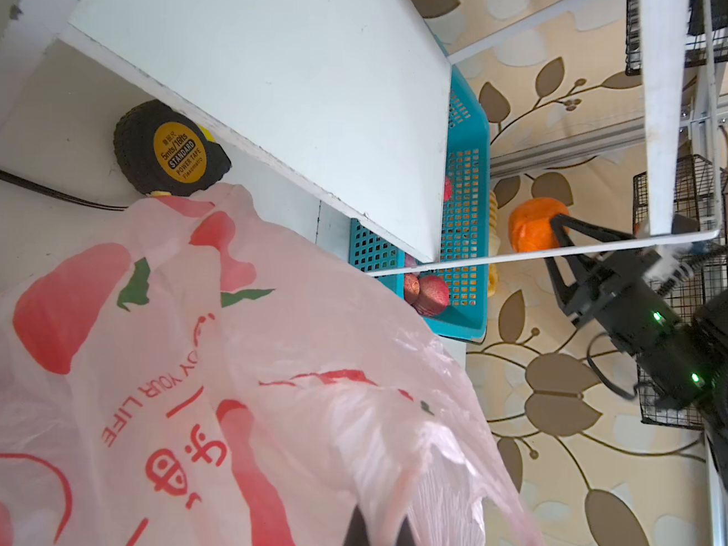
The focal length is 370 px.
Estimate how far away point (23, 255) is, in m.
0.237
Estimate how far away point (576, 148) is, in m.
0.771
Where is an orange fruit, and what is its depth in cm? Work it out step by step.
Pixel: (529, 234)
Opposite edges: (538, 198), (538, 250)
Size in the image = 250 − 198 = 52 px
Physical size ≈ 6.1 cm
Distance = focal length × physical size / size in the image = 370 × 6.1 / 52 = 43.4 cm
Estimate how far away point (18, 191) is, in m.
0.236
